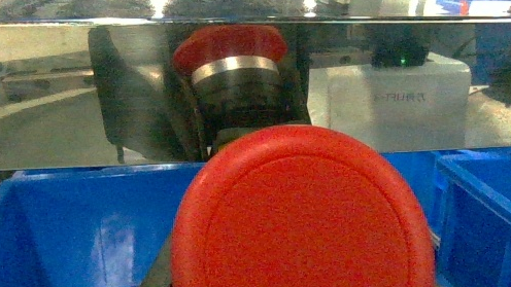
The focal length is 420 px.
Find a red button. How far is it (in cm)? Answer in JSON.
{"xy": [302, 244], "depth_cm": 6.2}
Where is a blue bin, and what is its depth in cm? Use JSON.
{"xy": [495, 252], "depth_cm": 48.5}
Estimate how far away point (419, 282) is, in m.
0.061
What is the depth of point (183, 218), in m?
0.064
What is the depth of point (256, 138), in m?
0.065
